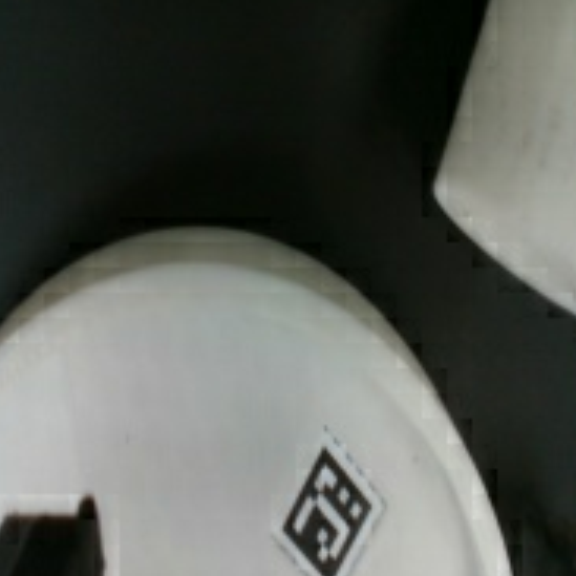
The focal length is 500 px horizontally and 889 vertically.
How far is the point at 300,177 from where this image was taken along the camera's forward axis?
0.136 meters

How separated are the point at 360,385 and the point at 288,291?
0.107 ft

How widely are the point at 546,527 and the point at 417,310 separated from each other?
0.233ft

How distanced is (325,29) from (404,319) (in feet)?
0.173

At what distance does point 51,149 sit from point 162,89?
30 millimetres

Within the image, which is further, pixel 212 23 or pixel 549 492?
pixel 549 492

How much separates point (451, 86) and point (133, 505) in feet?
0.363

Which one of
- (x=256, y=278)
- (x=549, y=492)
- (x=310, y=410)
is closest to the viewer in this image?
(x=256, y=278)

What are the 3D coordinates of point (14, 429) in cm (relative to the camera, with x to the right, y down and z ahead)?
(-7.4, 2.2, 13.4)

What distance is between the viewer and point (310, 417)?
5.66 inches

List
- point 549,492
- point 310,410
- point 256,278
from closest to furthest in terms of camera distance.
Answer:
1. point 256,278
2. point 310,410
3. point 549,492

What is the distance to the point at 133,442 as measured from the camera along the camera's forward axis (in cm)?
13.9

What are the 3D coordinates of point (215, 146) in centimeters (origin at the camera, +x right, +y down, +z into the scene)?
(-1.9, -2.1, 13.1)

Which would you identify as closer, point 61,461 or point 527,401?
point 61,461

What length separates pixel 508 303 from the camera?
0.495 ft

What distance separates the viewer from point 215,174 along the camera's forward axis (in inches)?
5.23

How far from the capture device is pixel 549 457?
6.42 inches

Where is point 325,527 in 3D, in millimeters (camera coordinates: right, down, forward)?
(11, 41, 152)

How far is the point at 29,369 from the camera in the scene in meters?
0.131

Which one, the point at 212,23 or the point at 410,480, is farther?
the point at 410,480

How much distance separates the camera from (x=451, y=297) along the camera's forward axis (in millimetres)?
148

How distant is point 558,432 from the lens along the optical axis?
6.36 inches
